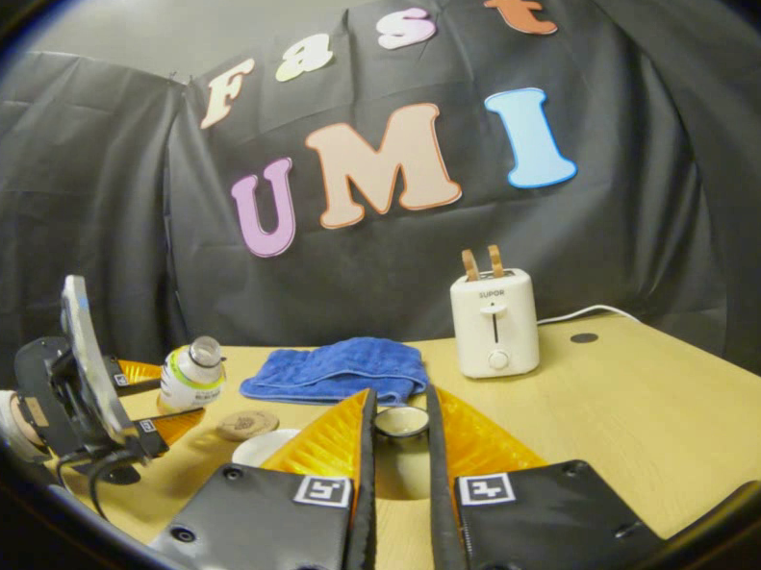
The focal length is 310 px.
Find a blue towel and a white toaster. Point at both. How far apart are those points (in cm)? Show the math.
Blue towel: at (335, 369), depth ~ 44.7 cm
White toaster: at (494, 323), depth ~ 40.7 cm
Gap in the image plane ~ 24.9 cm
Depth gap = 44.7 - 40.7 = 4.0 cm
Distance = sqrt(gap in the image plane**2 + depth gap**2) = sqrt(24.9**2 + 4.0**2) = 25.2 cm
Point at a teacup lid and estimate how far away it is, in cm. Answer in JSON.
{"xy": [402, 421], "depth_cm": 11.5}
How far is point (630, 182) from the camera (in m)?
0.512
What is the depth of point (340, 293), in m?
0.821
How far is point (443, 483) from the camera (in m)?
0.066
